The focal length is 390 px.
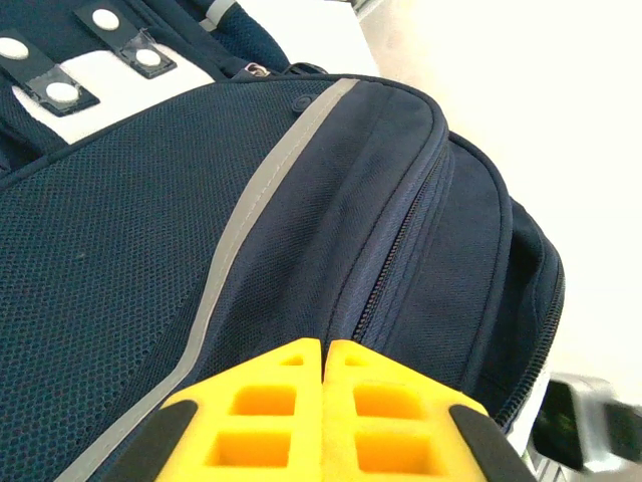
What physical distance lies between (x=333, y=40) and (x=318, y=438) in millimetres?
552

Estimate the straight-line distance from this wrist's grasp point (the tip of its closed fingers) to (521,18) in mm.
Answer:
528

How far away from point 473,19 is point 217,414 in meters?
0.567

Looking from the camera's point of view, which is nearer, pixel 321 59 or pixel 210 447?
pixel 210 447

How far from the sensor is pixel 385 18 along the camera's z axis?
0.555 m

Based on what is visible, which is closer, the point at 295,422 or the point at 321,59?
the point at 295,422

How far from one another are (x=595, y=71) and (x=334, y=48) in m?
0.309

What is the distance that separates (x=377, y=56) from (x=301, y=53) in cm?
17.2

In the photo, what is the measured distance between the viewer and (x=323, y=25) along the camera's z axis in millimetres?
517

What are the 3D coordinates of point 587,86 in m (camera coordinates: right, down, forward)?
(0.313, -0.179, 0.452)

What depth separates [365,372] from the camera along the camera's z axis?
0.074 metres

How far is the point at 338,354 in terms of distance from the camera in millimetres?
81

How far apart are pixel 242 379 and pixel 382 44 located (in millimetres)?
608

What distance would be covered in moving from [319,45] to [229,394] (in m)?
0.513

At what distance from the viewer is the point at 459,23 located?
1.647 feet

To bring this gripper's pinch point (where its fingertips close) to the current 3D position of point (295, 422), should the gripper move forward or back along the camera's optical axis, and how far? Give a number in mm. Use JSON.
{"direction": "back", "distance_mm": 34}

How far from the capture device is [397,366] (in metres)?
0.076

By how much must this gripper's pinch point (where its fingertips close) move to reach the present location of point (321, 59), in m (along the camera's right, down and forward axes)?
(0.003, -0.263, 0.402)

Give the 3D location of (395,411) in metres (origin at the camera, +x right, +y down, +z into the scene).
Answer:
(0.014, 0.031, 0.072)

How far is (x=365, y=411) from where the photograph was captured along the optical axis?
7.2 centimetres

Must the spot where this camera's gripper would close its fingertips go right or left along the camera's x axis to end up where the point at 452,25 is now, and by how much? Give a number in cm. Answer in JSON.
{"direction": "right", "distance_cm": 17.5}

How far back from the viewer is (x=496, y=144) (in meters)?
0.556

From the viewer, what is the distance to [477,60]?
512mm

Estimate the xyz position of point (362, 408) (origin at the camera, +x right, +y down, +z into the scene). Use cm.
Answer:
(0.8, 3.0, 7.1)
